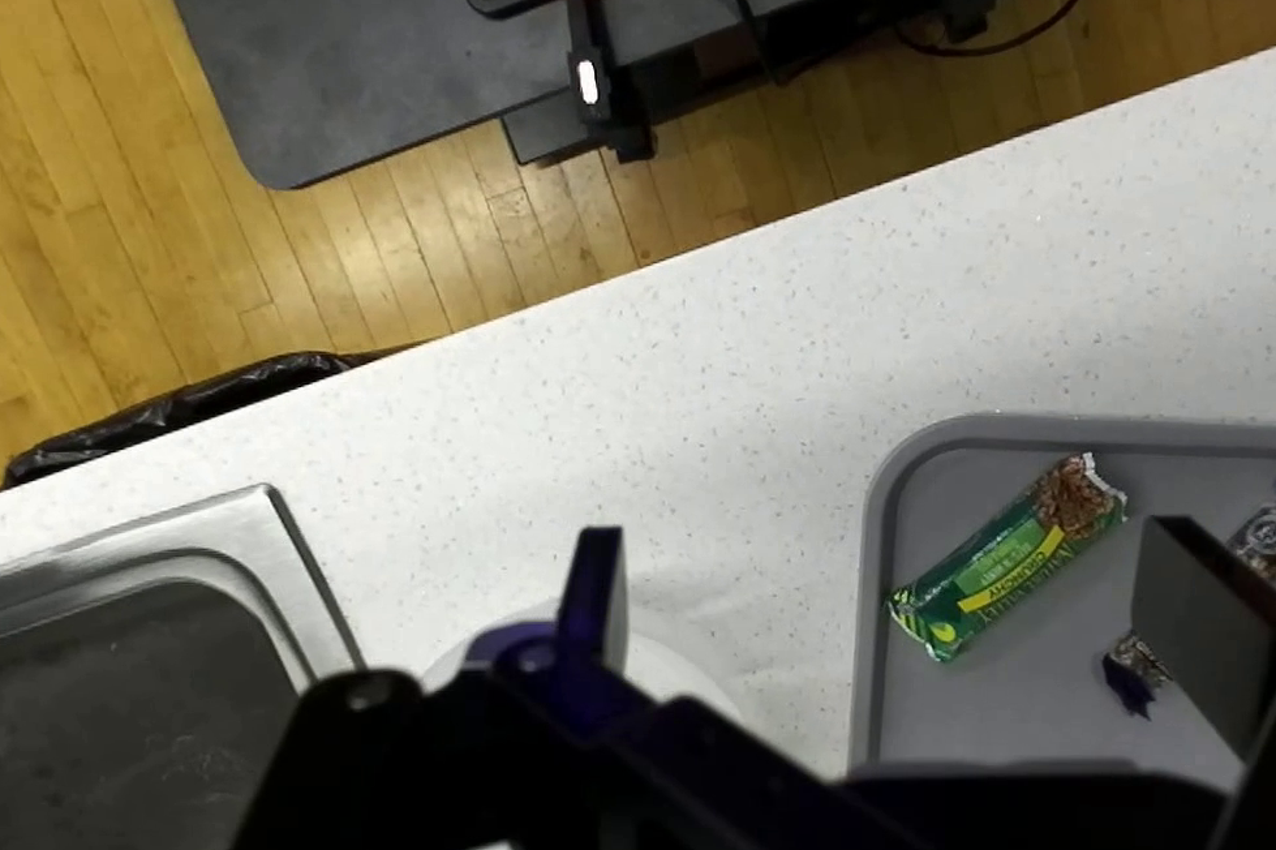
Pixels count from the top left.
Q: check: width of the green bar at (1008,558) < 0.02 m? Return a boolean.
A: False
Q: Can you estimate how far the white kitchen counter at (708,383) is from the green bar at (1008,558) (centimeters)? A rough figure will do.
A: Around 18 cm
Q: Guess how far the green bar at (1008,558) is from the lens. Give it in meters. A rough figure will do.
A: Around 0.50 m
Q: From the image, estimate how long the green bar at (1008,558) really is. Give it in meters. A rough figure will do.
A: Around 0.13 m
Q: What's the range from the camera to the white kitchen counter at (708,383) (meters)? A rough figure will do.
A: Around 0.52 m
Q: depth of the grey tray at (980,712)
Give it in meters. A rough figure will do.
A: Around 0.55 m
